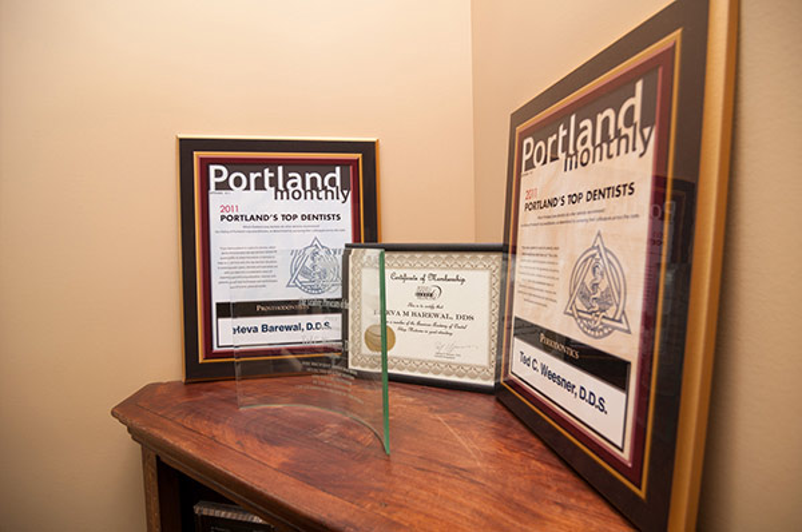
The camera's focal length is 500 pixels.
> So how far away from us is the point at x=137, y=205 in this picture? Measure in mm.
770 millimetres.
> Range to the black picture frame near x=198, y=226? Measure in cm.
74 centimetres.
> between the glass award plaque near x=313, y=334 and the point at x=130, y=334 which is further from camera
The point at x=130, y=334.
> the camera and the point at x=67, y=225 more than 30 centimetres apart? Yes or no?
Yes.
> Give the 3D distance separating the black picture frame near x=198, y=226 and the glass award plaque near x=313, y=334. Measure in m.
0.27 metres.
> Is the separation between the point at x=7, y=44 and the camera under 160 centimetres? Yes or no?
Yes.
